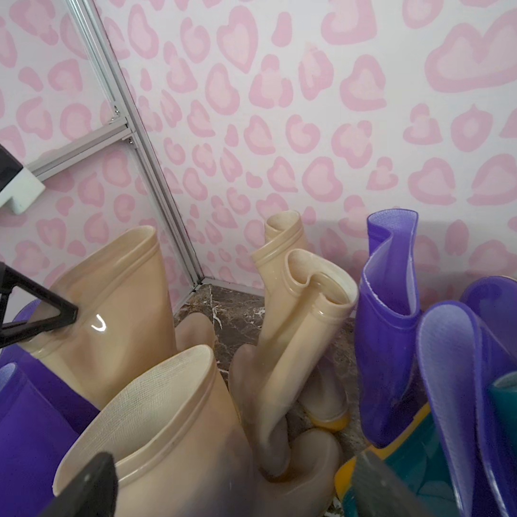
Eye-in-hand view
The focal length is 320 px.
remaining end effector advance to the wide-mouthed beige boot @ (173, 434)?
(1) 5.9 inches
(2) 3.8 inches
(2) 3.8 inches
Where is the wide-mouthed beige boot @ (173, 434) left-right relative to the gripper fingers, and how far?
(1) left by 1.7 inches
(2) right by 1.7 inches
(1) left by 1.7 inches
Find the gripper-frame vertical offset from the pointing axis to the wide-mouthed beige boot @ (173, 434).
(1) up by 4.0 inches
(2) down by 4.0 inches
(2) down by 4.0 inches
